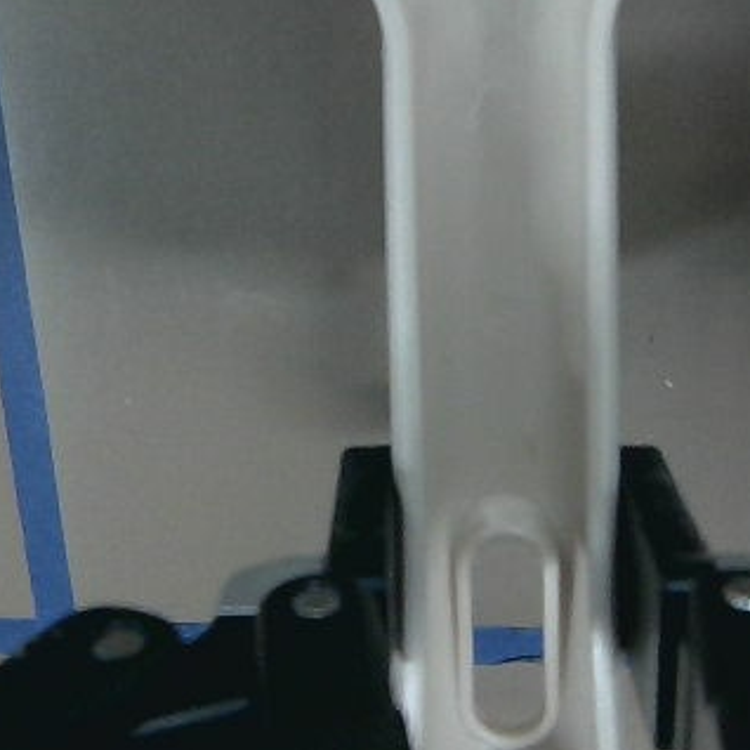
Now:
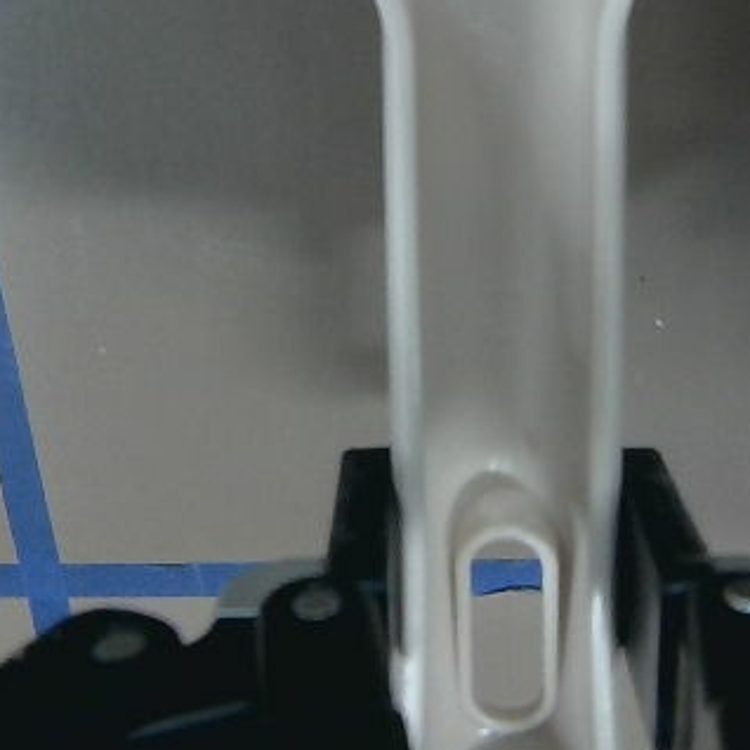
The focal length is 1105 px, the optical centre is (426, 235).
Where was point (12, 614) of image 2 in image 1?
hidden
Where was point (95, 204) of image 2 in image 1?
[129, 255]
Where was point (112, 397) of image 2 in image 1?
[135, 448]
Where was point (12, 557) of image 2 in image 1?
[30, 612]
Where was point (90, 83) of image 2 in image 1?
[130, 140]
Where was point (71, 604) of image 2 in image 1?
hidden
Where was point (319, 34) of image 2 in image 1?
[345, 96]
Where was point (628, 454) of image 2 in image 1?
on the gripper
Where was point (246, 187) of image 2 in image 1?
[272, 242]
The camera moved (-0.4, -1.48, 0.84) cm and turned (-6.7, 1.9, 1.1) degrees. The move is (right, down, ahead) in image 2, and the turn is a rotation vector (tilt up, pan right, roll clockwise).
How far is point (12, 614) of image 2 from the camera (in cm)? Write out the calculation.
Match in image 1: hidden, so can't triangulate
Estimated depth ~ 25.8 cm
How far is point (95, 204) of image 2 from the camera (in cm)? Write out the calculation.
Match in image 1: (129, 255)
Lens distortion: small
With the camera's turn undone = (129, 255) rotated by (6.7, -1.9, -1.1) degrees = (87, 131)
Disparity in y = 131 - 204 = -73 px
Pixels from centre = 131 - 235 = -104 px
Depth = (focal length * move down - pixels from centre * move ahead) / disparity = (1105 * (-1.48) - (-104) * 0.84) / (-73) = (-1635.4 - (-87.36)) / (-73) = -1548.04 / (-73) = 21.2 cm
